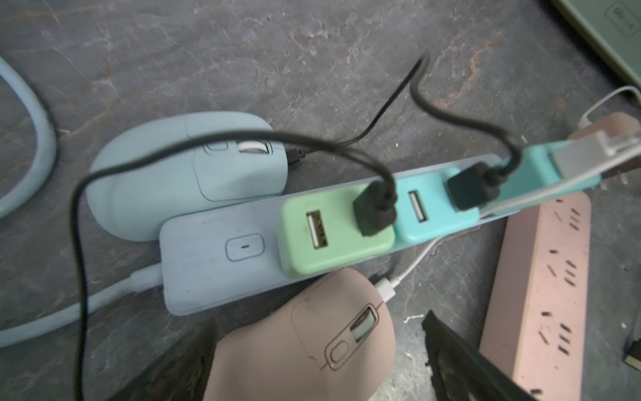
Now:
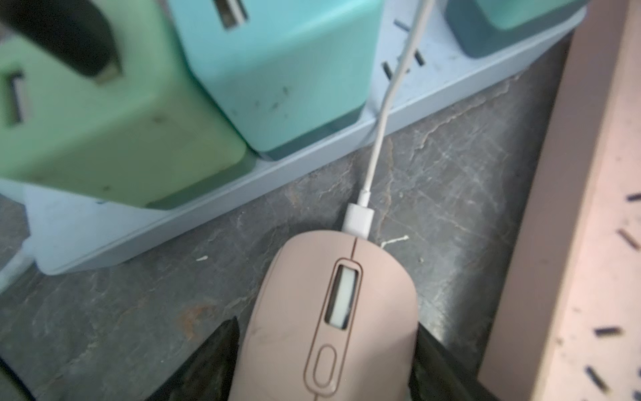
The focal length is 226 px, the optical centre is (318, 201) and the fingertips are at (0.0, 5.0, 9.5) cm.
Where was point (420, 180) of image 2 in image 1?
[431, 276]
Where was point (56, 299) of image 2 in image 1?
[124, 334]
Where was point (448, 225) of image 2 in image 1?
[447, 310]
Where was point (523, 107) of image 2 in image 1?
[487, 241]
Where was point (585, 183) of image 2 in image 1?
[522, 300]
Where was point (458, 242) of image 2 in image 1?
[452, 323]
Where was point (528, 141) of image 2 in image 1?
[490, 263]
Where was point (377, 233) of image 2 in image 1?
[404, 310]
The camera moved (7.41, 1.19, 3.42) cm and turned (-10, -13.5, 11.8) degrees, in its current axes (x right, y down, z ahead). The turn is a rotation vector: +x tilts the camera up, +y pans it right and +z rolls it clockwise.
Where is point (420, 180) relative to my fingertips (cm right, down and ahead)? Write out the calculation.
Same point in image 1: (431, 276)
Lens distortion: small
With the camera's turn undone = (431, 276) rotated by (10, 13.5, -11.8) degrees = (513, 210)
Disparity in x = 513 - 420 = 93 px
Pixels from centre = 513 - 318 = 195 px
Depth = (focal length * move right - pixels from centre * move ahead) / disparity = (226 * 7.41 - 195 * 3.42) / 93 = (1674.66 - 666.9) / 93 = 1007.76 / 93 = 10.8 cm
Right of the camera = (x - centre x) * depth / focal length = (420 - 318) * 10.8 / 226 = 4.9 cm
Down from the camera = (y - centre y) * depth / focal length = (180 - 201) * 10.8 / 226 = -1.0 cm
Offset = (right, down, depth) - fingertips = (4.9, -1.0, 10.8) - (0.0, 5.0, 9.5) = (4.9, -6.0, 1.3) cm
Between the fingers? no
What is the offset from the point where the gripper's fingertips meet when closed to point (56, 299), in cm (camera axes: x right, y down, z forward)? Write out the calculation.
Same point in image 1: (124, 334)
Lens distortion: small
With the camera's turn undone = (124, 334) rotated by (10, 13.5, -11.8) degrees = (233, 296)
Disparity in x = 233 - 56 = 177 px
Pixels from centre = 233 - 318 = -85 px
Depth = (focal length * move right - pixels from centre * move ahead) / disparity = (226 * 7.41 - (-85) * 3.42) / 177 = (1674.66 - (-290.7)) / 177 = 1965.36 / 177 = 11.1 cm
Right of the camera: about -12.9 cm
Down from the camera: about 4.5 cm
Offset = (right, down, depth) - fingertips = (-12.9, 4.5, 11.1) - (0.0, 5.0, 9.5) = (-12.9, -0.5, 1.6) cm
Between the fingers? no
